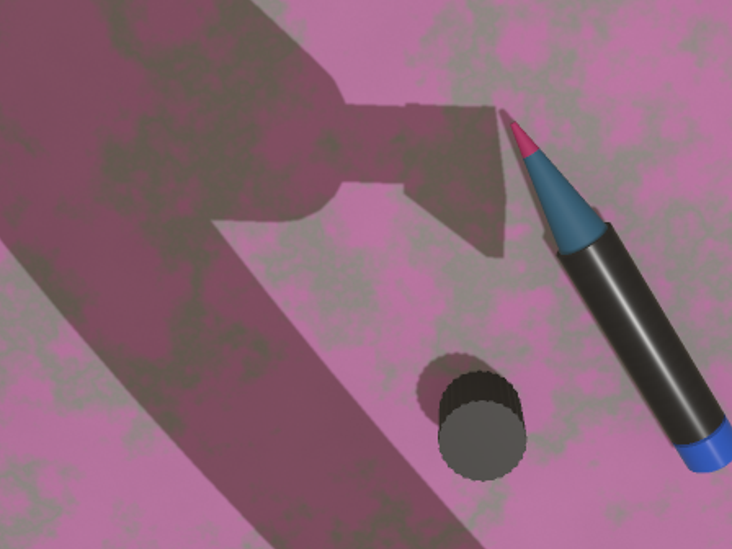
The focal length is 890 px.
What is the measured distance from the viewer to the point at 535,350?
0.252 m

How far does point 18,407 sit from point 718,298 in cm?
20.5

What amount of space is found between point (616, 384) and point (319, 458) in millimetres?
90

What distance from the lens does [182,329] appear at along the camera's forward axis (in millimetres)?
260

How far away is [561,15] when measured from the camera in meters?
0.227

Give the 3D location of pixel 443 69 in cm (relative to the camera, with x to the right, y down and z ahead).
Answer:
(2.1, -5.4, 23.3)

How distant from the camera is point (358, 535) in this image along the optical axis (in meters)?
0.273

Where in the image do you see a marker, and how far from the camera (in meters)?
(631,319), 0.230 meters

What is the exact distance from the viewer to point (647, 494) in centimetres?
26.1

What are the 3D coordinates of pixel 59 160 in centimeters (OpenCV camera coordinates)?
(-8.3, -3.1, 25.0)

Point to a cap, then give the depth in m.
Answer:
[481, 427], 0.237 m

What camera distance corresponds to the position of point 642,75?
22.9 cm

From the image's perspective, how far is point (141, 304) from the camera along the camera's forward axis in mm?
259

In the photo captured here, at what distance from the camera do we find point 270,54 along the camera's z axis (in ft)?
0.777
